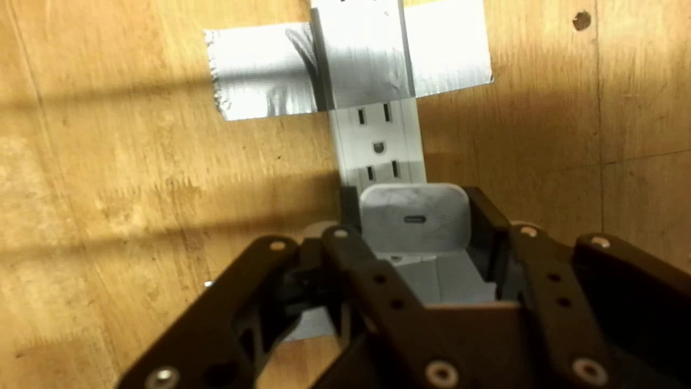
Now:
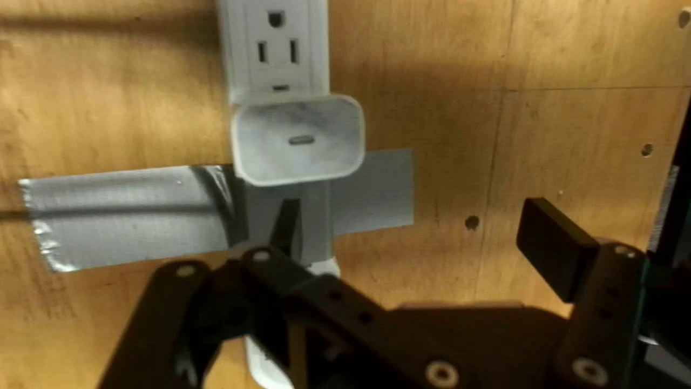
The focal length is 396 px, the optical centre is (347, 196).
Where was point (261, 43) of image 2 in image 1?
[369, 167]
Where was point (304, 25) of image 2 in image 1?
[402, 148]
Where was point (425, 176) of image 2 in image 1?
hidden
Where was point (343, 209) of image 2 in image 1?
[452, 290]
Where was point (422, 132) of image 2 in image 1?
[521, 213]
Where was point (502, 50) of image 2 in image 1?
[593, 128]
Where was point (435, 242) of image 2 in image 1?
hidden
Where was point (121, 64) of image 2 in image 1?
[267, 192]
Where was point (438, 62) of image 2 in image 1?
[528, 149]
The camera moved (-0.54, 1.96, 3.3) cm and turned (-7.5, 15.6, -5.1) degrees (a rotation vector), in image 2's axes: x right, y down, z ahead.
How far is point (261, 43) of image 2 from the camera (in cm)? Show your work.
In image 1: (369, 167)
Lens distortion: small
Corrected for the turn = (369, 167) rotated by (7.5, -15.6, 5.1) degrees = (264, 110)
Shift in y = 110 - 43 = 67 px
Pixels from centre = 110 - 196 = -86 px
Depth = (focal length * move down - pixels from centre * move ahead) / shift = (396 * 1.96 - (-86) * 3.3) / 67 = (776.16 - (-283.8)) / 67 = 1059.96 / 67 = 15.8 cm
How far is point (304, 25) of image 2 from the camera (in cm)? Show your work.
In image 1: (402, 148)
Lens distortion: small
Corrected for the turn = (402, 148) rotated by (7.5, -15.6, 5.1) degrees = (300, 95)
Shift in y = 95 - 25 = 70 px
Pixels from centre = 95 - 196 = -101 px
Depth = (focal length * move down - pixels from centre * move ahead) / shift = (396 * 1.96 - (-101) * 3.3) / 70 = (776.16 - (-333.3)) / 70 = 1109.46 / 70 = 15.8 cm
